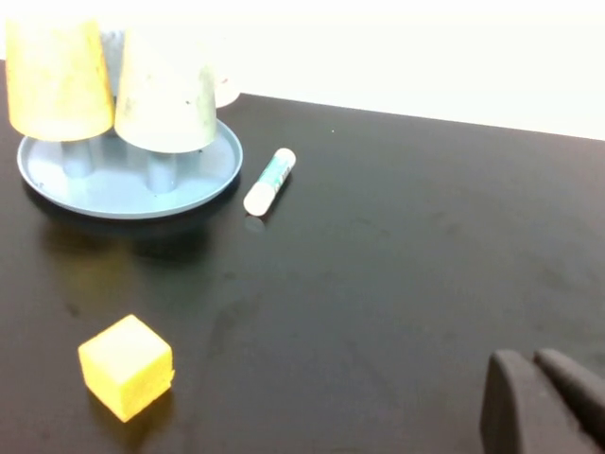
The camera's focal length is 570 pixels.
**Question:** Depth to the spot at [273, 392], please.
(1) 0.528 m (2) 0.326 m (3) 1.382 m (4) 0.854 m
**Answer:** (2) 0.326 m

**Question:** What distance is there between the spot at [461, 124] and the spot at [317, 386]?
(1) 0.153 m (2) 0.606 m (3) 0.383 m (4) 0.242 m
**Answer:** (3) 0.383 m

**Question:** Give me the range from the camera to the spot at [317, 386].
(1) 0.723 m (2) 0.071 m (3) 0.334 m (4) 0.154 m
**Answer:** (3) 0.334 m

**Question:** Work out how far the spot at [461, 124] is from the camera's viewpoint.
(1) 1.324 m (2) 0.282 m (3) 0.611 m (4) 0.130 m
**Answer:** (3) 0.611 m

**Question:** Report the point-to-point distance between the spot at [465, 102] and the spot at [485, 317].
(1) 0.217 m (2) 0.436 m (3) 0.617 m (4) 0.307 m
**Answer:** (4) 0.307 m

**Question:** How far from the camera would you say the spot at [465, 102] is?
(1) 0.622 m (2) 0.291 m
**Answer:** (1) 0.622 m

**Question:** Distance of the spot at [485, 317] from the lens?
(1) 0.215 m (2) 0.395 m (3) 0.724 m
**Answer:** (2) 0.395 m

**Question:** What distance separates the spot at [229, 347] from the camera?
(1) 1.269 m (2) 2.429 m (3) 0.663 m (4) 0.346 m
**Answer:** (4) 0.346 m

